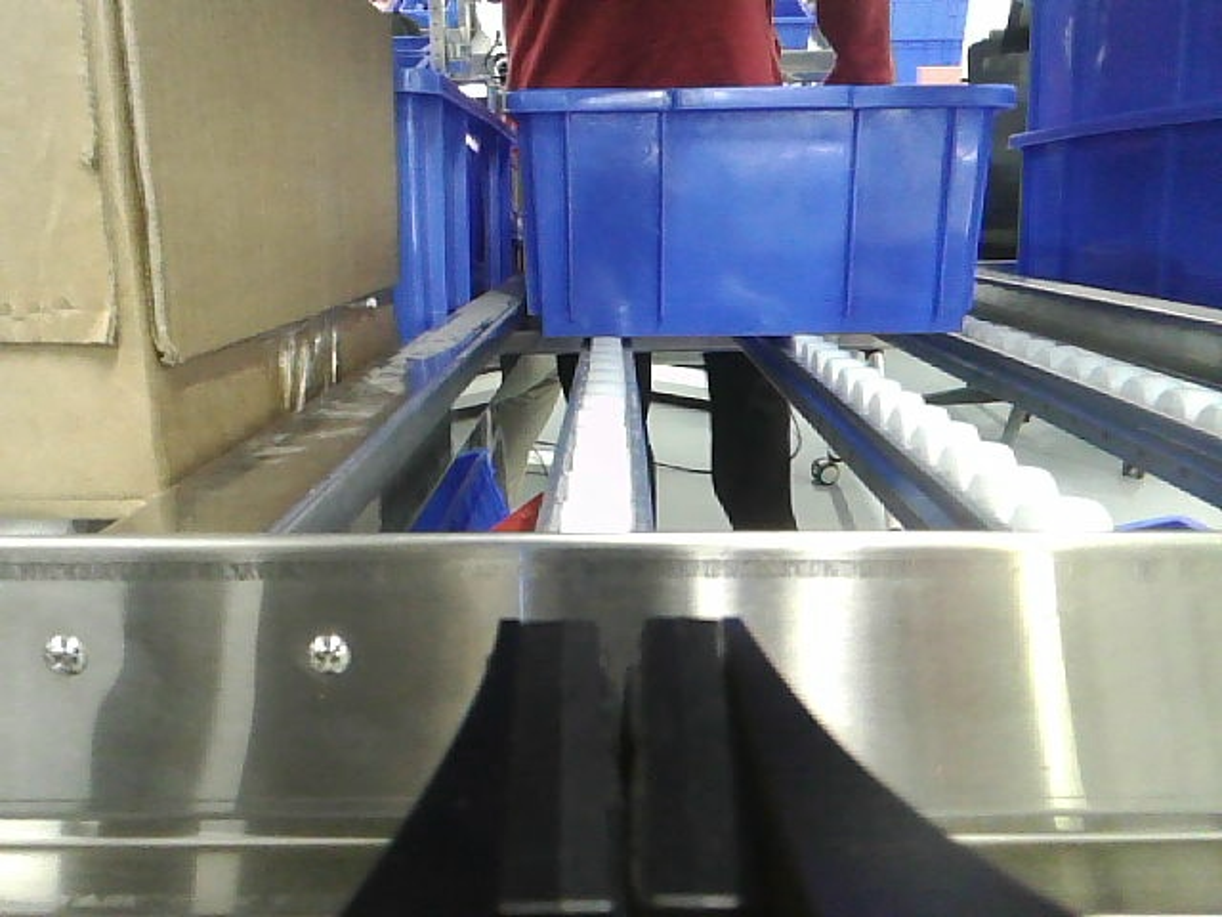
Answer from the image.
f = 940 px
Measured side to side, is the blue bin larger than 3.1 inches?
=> Yes.
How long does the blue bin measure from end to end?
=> 13.5 inches.
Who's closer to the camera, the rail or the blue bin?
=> The rail.
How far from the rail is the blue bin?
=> 21.4 inches.
